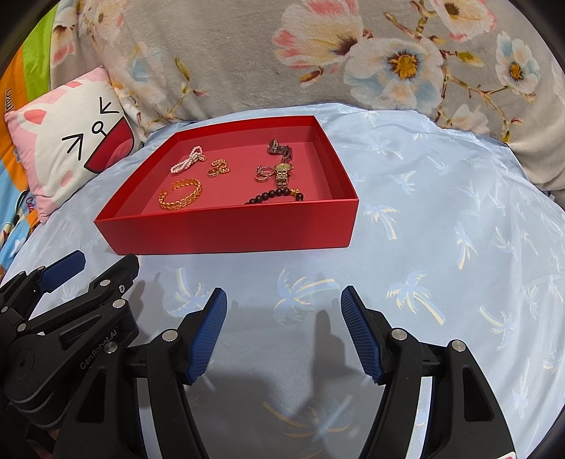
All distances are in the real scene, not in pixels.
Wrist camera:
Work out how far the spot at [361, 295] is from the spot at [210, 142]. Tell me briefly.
I'd say 335 millimeters.

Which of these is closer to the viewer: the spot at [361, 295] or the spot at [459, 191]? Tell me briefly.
The spot at [361, 295] sits closer.

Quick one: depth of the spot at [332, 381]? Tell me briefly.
Looks like 107 millimeters.

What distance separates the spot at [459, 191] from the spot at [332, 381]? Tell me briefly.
280 millimeters

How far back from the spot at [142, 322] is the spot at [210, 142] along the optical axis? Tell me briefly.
Close to 202 millimeters.

